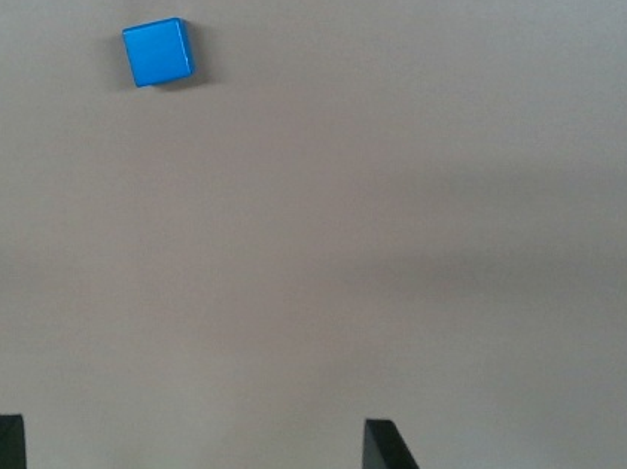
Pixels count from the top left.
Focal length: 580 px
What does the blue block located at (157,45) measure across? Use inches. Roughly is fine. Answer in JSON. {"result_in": 2}
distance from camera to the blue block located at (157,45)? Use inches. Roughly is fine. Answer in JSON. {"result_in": 19}
